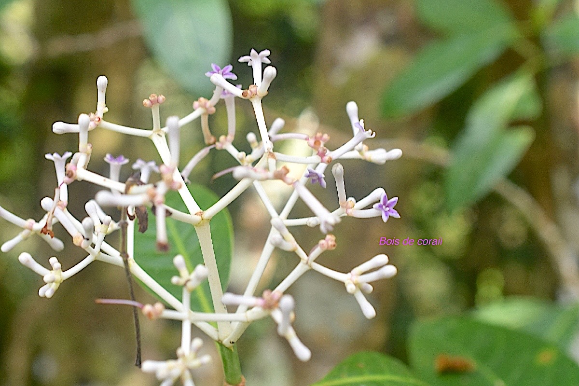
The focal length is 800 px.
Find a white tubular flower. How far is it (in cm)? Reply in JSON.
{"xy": [287, 328], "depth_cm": 17.6}
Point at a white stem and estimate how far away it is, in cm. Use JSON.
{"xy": [212, 274], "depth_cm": 20.1}
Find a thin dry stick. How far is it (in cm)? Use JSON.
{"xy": [130, 282], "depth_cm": 19.1}
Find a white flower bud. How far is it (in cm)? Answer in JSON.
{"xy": [83, 132], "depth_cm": 19.6}
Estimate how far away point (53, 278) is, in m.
0.20
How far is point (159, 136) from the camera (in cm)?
21.0
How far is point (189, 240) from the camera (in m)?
0.28
